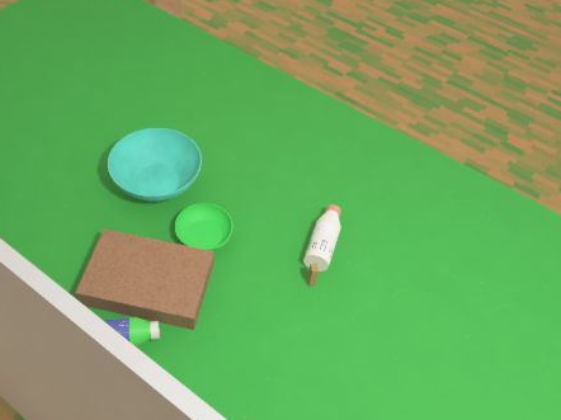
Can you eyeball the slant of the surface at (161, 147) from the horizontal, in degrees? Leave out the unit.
47
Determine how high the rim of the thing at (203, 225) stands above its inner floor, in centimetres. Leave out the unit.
2.8
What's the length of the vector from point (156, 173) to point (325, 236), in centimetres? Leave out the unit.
38.8
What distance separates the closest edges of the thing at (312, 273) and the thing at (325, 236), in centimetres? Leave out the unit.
1.9
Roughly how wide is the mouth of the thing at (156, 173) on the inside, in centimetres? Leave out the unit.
18.4
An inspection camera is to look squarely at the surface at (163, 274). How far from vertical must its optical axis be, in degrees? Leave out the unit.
0
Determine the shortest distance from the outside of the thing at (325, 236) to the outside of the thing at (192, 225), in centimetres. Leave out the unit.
14.5
